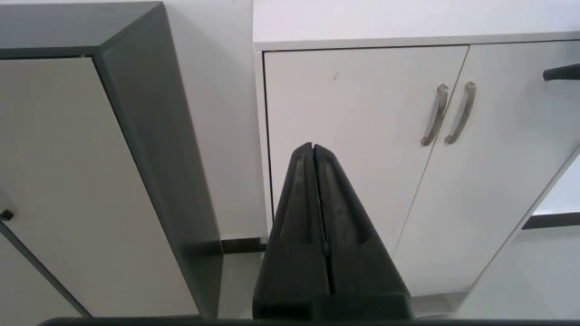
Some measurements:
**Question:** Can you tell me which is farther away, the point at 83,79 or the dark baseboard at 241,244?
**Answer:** the dark baseboard at 241,244

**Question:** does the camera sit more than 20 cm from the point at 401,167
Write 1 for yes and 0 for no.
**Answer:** 1

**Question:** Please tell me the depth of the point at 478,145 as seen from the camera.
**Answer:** 33.4 cm

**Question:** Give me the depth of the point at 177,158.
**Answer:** 42.6 cm

